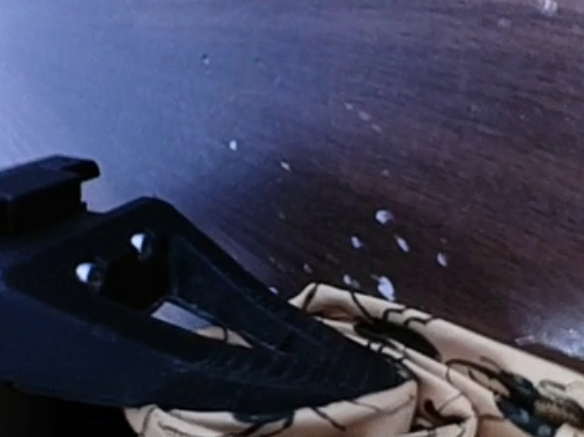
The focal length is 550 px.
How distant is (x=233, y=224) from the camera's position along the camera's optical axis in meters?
0.16

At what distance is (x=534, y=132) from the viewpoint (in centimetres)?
8.5

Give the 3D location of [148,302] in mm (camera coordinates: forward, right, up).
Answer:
(126, -34, -20)

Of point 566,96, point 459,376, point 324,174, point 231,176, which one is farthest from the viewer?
point 231,176

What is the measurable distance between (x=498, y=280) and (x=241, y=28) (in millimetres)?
92

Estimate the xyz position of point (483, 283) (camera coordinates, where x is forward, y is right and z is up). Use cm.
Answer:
(9.8, 3.5, -1.2)

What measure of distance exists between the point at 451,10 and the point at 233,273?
71mm

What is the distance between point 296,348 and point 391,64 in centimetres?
5.9

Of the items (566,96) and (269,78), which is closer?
(566,96)

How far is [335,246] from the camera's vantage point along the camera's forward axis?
126mm

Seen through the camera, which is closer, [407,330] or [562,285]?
[562,285]

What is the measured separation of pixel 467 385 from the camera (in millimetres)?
98

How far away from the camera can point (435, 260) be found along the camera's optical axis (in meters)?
0.10

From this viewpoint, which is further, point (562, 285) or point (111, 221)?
point (111, 221)

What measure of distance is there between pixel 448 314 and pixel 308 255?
0.04 meters

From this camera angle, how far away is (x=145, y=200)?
140 mm

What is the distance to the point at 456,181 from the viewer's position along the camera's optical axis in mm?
99

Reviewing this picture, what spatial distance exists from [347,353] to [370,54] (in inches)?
2.36

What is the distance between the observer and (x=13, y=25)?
337 millimetres

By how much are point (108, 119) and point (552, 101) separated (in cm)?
18.1

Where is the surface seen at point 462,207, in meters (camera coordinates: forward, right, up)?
(0.099, 0.032, 0.002)

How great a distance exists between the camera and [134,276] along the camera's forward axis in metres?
0.12

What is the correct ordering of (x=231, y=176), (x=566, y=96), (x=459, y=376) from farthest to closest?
(x=231, y=176), (x=459, y=376), (x=566, y=96)
